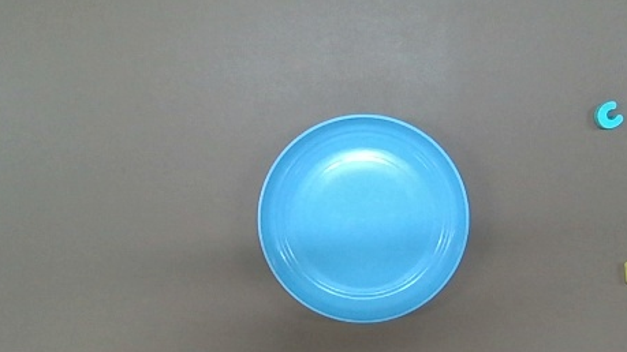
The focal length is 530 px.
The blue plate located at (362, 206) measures 197 mm across.
